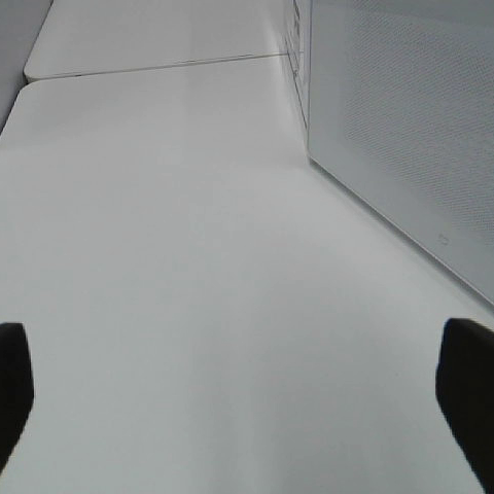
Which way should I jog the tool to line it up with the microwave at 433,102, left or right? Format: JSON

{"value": "right"}

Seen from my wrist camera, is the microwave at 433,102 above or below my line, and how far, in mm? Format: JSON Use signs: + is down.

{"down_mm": -26}

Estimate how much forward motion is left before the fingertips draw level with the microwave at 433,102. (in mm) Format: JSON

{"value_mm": 256}

